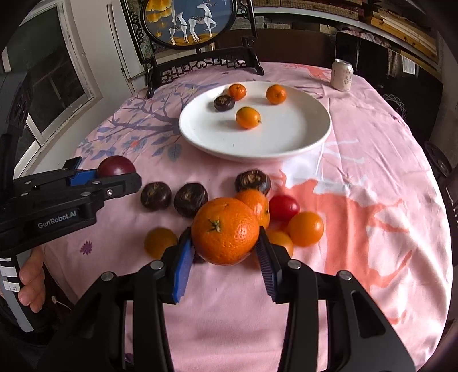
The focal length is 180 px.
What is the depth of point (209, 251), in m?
0.09
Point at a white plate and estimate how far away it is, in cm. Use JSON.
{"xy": [293, 127], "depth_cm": 26.9}
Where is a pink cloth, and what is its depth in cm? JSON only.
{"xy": [369, 182], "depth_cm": 18.6}
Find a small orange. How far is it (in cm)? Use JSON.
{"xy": [248, 118], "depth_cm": 25.2}
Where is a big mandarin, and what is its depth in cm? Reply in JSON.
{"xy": [225, 229], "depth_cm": 9.5}
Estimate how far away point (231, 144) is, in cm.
25.7
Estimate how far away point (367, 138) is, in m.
0.24
